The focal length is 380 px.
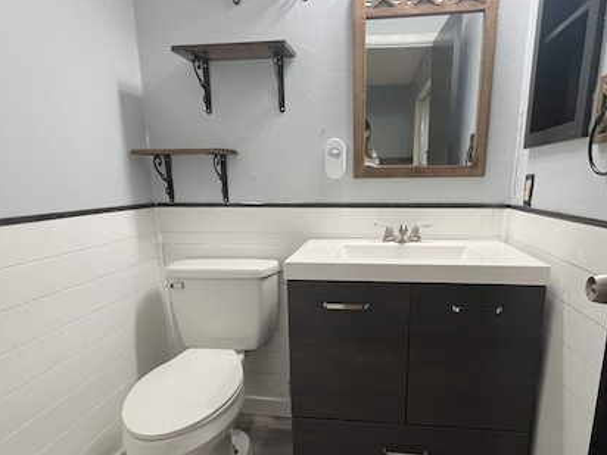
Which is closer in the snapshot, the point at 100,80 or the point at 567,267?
the point at 567,267

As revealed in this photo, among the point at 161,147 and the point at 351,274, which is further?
the point at 161,147

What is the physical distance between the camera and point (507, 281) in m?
1.03

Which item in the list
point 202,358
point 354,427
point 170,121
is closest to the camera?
point 354,427

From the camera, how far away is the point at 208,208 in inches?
67.2

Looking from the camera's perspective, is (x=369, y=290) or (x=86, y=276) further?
(x=86, y=276)

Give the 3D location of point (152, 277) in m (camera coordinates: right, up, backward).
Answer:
(-0.67, -0.23, -1.73)

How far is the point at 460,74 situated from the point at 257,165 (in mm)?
869

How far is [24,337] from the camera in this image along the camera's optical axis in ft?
3.57

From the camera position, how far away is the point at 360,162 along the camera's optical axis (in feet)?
5.11

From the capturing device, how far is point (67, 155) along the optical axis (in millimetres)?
1306

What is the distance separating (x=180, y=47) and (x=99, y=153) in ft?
1.59

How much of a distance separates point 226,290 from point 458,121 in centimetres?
112

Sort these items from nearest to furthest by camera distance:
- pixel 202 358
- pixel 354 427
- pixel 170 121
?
pixel 354 427
pixel 202 358
pixel 170 121

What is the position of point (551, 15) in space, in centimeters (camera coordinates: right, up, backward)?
(79, 66, -122)

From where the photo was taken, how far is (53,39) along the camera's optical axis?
1275 mm

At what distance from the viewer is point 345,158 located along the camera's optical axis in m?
1.59

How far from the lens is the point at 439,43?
1455 mm

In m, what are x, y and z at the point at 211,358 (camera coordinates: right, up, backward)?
(-0.34, -0.50, -1.40)

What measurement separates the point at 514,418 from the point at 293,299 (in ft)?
2.55

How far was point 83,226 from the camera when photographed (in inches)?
52.5

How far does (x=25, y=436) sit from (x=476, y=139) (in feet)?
5.83

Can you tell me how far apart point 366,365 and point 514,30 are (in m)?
1.31
